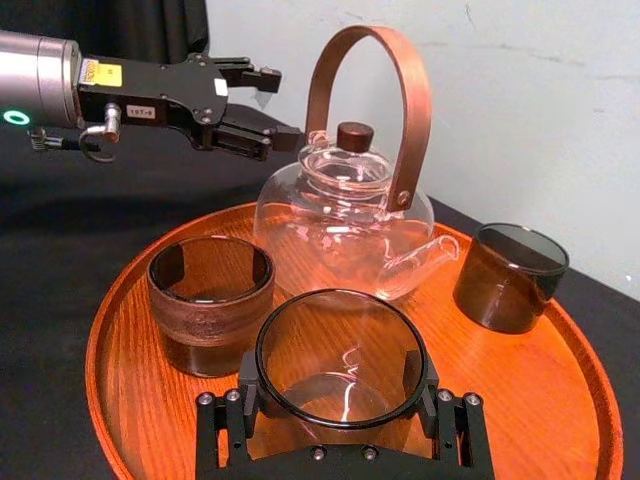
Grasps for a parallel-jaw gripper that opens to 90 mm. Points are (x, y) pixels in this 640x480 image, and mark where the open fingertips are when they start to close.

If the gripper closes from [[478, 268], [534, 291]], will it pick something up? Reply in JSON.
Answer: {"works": false, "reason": "too_narrow"}

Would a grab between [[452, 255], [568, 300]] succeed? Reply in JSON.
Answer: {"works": true}

